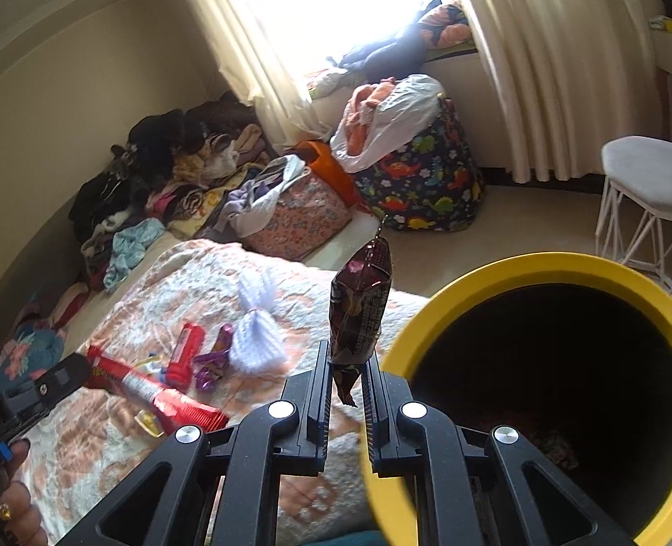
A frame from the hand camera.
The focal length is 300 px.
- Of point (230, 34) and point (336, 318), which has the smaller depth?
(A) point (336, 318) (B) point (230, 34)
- A
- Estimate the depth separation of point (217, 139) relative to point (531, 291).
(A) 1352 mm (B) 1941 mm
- A
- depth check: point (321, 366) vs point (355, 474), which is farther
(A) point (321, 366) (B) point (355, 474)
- B
